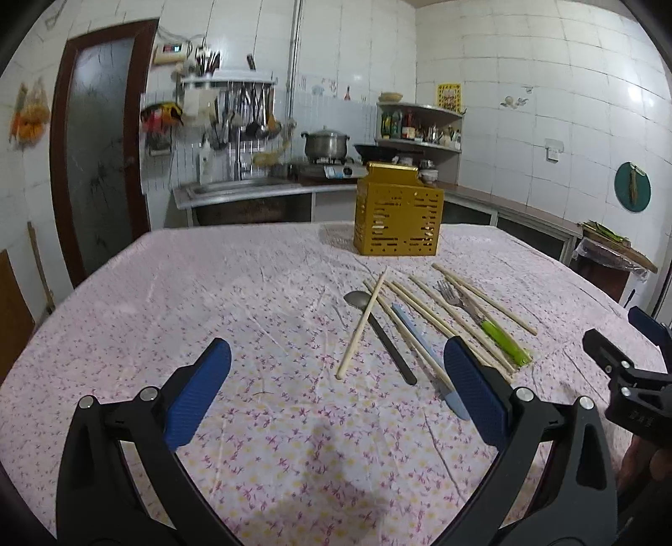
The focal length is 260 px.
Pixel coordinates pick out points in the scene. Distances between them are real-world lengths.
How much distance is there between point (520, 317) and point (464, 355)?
0.941ft

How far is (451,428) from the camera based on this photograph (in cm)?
15.7

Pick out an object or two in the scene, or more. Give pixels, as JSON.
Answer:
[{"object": "pale blue knife", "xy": [457, 405]}]

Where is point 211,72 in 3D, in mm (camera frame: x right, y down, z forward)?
(-687, -1088, 1013)

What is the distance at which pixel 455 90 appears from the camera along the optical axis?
1.700 metres

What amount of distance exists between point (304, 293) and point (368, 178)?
10.50 inches

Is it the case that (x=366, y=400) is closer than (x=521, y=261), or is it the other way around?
(x=366, y=400)

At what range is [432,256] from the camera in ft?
1.568

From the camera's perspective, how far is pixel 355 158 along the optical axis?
73.64 inches

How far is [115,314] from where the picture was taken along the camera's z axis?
24.2cm

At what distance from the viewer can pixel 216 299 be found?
12.00 inches

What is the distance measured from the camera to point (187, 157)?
1.220 meters

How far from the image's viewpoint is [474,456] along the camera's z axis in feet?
0.426

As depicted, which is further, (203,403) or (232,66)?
(232,66)

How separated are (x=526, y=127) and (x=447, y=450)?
85.43 inches

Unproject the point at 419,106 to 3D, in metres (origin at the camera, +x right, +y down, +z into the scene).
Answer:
(0.663, -1.276, 1.687)

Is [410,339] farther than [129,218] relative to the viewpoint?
No

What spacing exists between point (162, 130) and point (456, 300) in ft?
5.097
